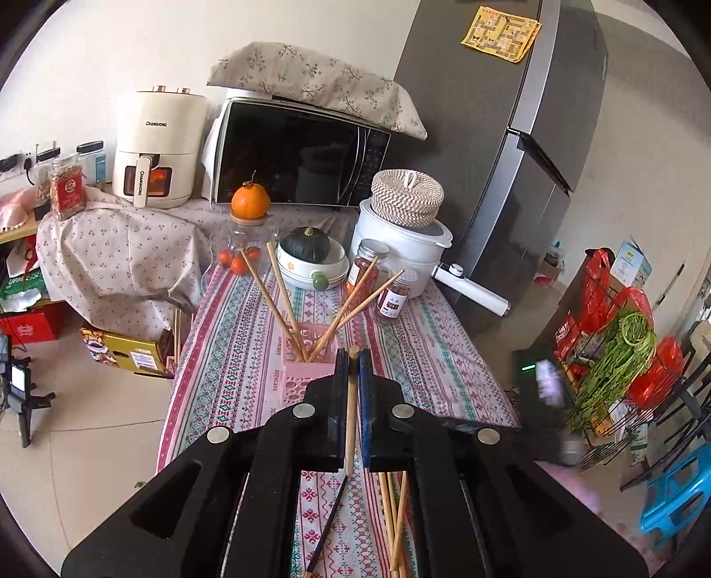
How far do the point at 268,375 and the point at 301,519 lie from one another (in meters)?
0.23

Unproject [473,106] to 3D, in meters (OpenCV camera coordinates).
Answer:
(0.365, -0.570, 0.652)

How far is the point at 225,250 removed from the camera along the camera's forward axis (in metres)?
0.58

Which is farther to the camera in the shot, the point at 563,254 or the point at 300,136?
the point at 563,254

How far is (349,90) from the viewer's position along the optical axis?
0.55 meters

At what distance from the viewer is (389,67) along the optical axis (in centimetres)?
84.3

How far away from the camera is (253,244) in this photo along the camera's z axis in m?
0.60

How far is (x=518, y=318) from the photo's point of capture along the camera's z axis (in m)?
1.56

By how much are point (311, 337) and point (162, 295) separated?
1.759 feet

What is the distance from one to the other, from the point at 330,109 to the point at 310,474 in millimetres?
744

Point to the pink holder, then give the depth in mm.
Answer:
(297,381), 338 mm

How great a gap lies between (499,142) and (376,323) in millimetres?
615

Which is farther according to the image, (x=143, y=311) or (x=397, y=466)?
(x=143, y=311)

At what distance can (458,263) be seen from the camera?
803 mm

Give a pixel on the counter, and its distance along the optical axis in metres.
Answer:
[231,356], 0.410 metres

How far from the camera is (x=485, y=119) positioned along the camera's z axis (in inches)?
24.97

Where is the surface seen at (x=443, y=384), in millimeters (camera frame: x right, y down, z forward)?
(169, 181, 487)

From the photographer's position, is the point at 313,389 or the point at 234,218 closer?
the point at 313,389

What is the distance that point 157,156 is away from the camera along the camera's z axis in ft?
1.52
